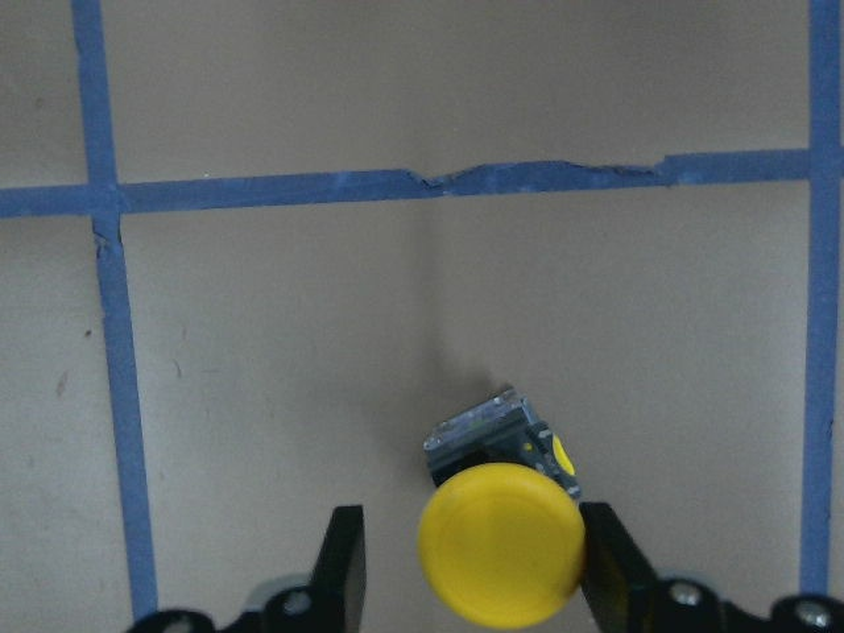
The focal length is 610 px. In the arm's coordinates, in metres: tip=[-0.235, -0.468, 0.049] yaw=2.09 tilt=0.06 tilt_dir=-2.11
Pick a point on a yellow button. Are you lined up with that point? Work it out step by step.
Yellow button: pixel (501, 542)
Going straight down, the gripper lands at: (470, 539)
Offset right in the image ≈ 0.007 m
Offset up in the image ≈ 0.004 m
Image right, in the arm's axes = (cos(yaw), sin(yaw)) = (cos(2.09), sin(2.09)) = (-0.496, 0.868)
Image up, in the arm's axes = (-sin(yaw), cos(yaw)) = (-0.868, -0.496)
Move = offset right × image right + offset up × image up = 0.007 × (-0.496, 0.868) + 0.004 × (-0.868, -0.496) = (-0.007, 0.004) m
Goal = tip + move = (-0.235, -0.468) + (-0.007, 0.004) = (-0.242, -0.464) m
Length of the move = √((-0.007)² + 0.004²) = 0.008 m
Lined up (within 0.02 m)? 0.008 < 0.02, so yes
